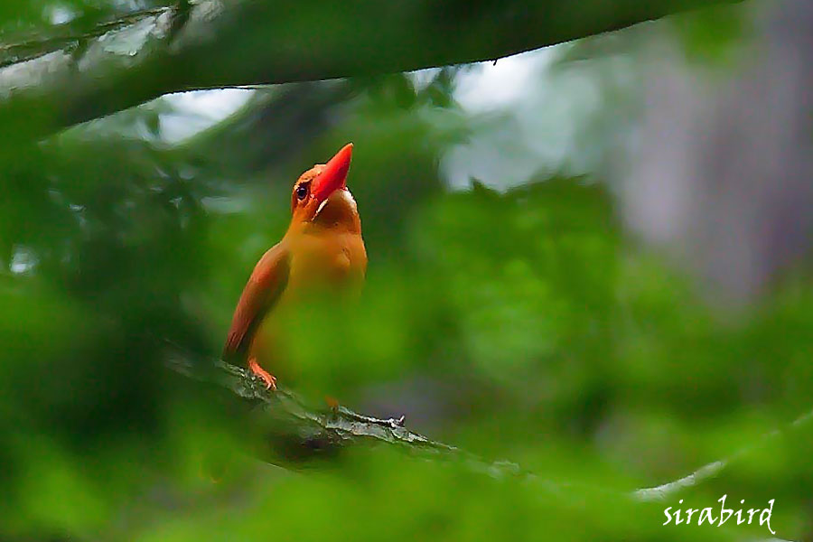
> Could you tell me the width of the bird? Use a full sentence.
To fit around the bird, the fingers should spread 6.7 cm.
